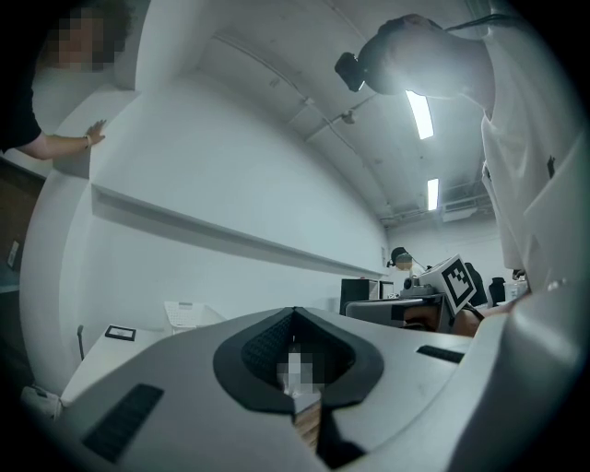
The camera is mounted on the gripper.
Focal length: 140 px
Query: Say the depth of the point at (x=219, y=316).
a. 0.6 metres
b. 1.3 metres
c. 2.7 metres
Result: a
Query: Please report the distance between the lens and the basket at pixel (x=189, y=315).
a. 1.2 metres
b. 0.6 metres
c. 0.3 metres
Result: b
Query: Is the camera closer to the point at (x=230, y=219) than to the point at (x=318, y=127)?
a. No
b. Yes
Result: b
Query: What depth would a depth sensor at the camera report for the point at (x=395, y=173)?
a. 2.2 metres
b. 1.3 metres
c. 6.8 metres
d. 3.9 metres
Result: a
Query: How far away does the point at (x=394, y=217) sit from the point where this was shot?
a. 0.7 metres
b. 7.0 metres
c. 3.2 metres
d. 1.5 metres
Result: c
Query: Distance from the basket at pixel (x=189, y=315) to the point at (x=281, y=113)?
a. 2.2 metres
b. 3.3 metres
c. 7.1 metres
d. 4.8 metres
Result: a
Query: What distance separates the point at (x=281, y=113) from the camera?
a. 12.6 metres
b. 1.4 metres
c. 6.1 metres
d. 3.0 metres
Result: b
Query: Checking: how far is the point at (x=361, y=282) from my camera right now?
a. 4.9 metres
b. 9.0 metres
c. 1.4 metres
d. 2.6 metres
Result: c
